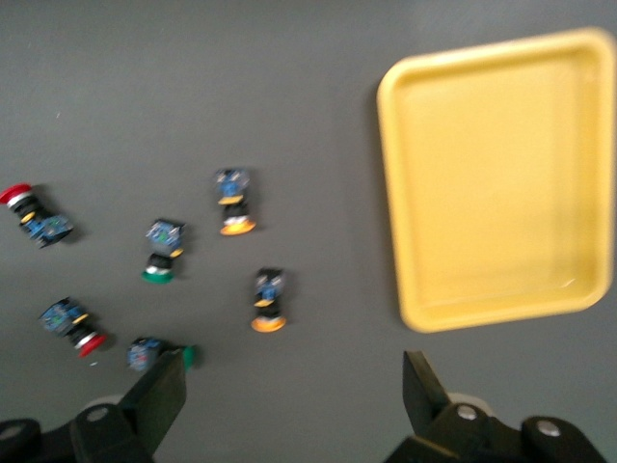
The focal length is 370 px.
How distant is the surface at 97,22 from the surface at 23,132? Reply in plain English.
The vector from the surface at 23,132 to the surface at 97,22 has a length of 16.5 cm.
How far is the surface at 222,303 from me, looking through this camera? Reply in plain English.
Measured from the camera, the surface at 222,303 is 51.2 cm away.
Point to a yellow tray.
501,178
